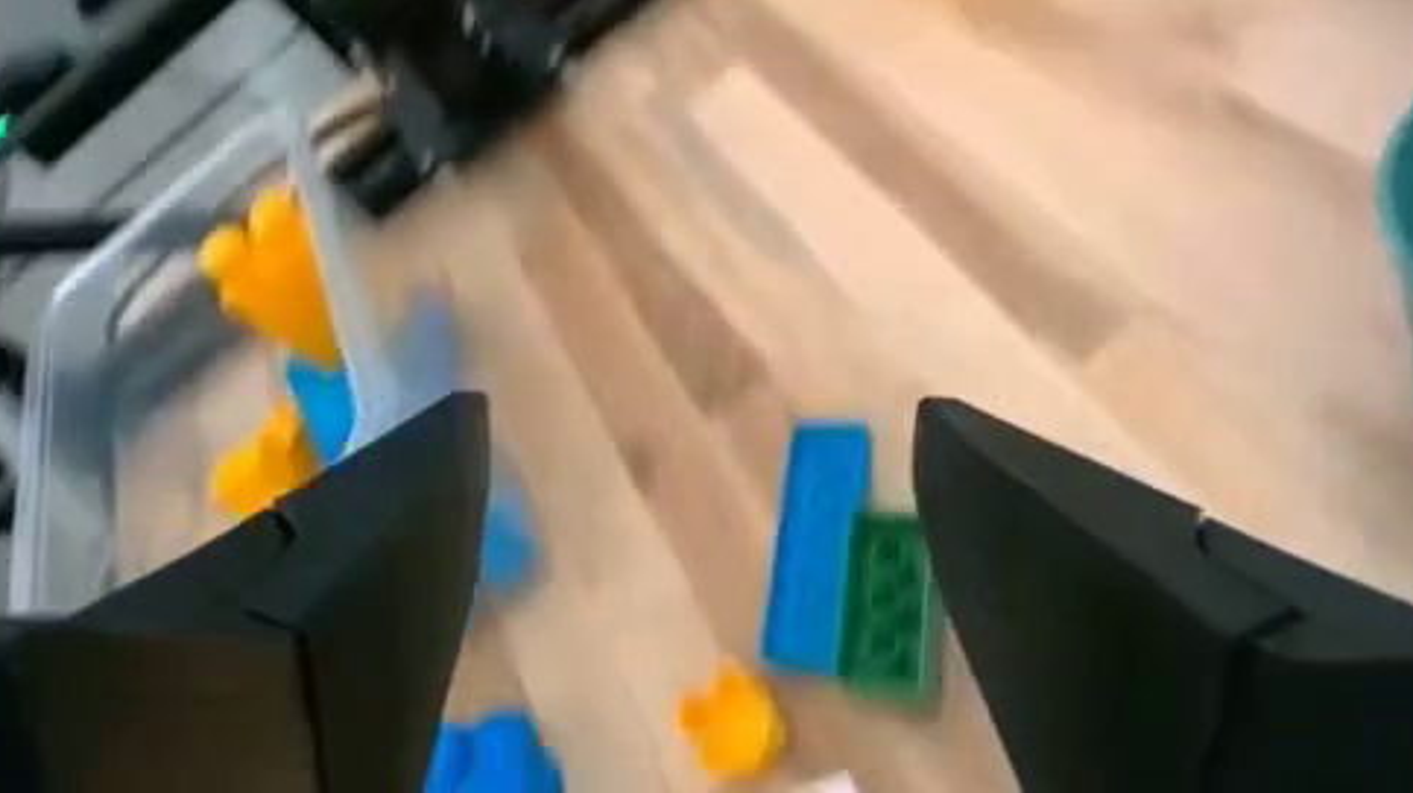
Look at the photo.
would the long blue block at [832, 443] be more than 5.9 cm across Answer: no
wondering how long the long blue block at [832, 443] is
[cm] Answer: Best guess, 9.9 cm.
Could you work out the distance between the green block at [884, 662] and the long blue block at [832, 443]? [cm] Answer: About 9.2 cm, straight-line.
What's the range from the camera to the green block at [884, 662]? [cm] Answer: The camera is 32.7 cm from the green block at [884, 662].
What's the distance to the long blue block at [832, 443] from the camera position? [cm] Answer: 39.3 cm.
